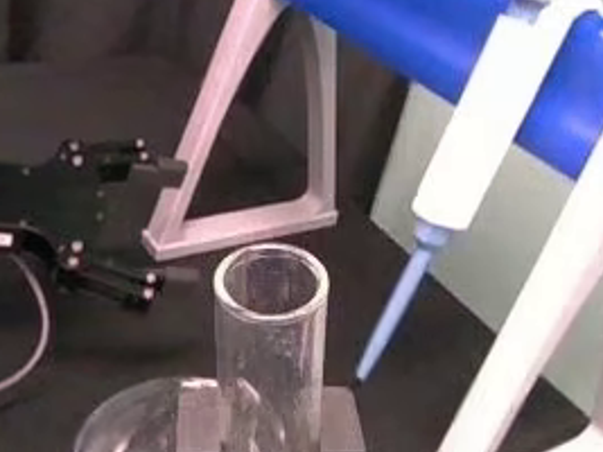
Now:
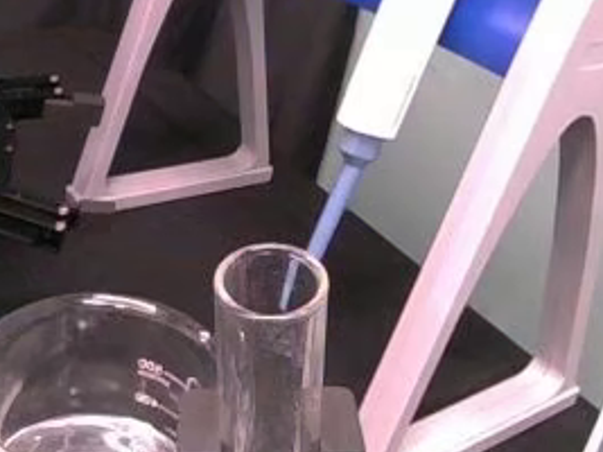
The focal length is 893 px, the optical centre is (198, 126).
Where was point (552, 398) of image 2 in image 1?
out of view
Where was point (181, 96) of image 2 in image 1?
[248, 129]
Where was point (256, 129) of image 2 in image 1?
[324, 176]
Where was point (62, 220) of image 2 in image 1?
[149, 287]
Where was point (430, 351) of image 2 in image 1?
[494, 432]
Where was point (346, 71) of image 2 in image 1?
[407, 98]
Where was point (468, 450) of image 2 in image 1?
out of view
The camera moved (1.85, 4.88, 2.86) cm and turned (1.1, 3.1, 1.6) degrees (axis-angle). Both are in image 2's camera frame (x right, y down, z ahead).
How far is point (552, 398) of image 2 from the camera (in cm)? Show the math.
In image 1: out of view, so can't triangulate
Depth by eye ~ 49.0 cm
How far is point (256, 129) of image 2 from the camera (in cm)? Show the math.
In image 1: (324, 176)
Lens distortion: small
Without the rotation = (324, 176) rotated by (-1.1, -3.1, -1.6) degrees = (277, 190)
Shift in y = 190 - 129 = 61 px
Pixels from centre = 190 - 126 = 64 px
Depth = (focal length * move down - pixels from centre * move ahead) / shift = (893 * 4.88 - 64 * 2.86) / 61 = (4357.84 - 183.04) / 61 = 4174.8 / 61 = 68.4 cm
